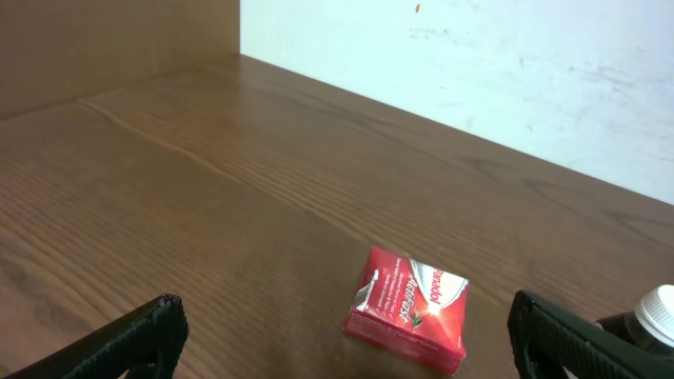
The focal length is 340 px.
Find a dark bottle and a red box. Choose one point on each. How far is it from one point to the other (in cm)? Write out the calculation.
Dark bottle: at (642, 325), depth: about 19.4 cm
Red box: at (408, 308), depth: about 24.9 cm
Offset across the image: about 12.4 cm
Depth offset = 24.9 - 19.4 = 5.5 cm
Total distance = sqrt(offset across the image^2 + depth offset^2) = sqrt(12.4^2 + 5.5^2) = 13.6 cm
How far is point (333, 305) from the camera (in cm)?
28.1
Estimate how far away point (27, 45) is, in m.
0.412
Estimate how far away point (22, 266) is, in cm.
26.4
